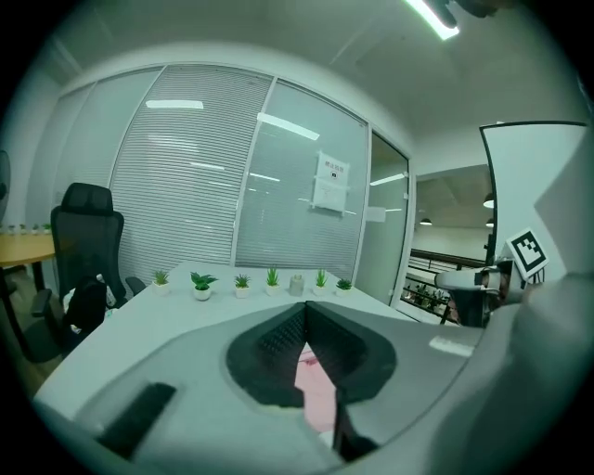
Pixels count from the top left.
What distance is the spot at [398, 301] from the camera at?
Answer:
171.4 centimetres.
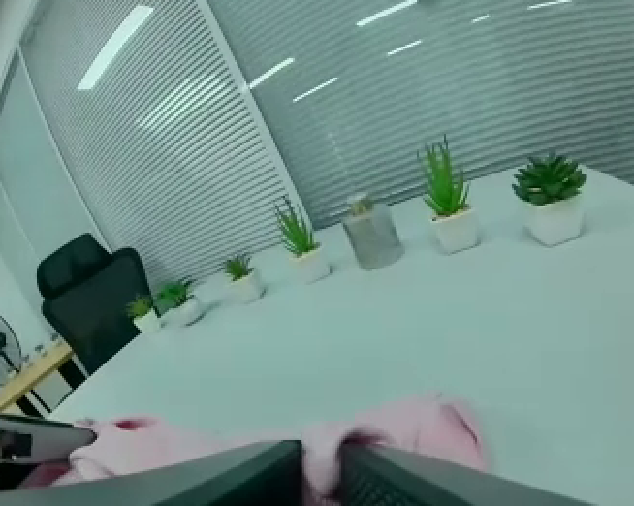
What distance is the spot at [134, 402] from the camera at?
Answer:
32.6 centimetres.
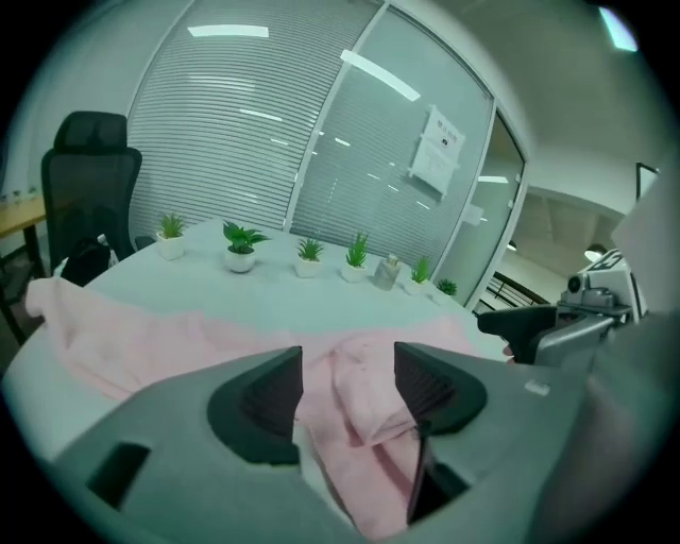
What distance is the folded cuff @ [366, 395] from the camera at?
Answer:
12.9 centimetres.
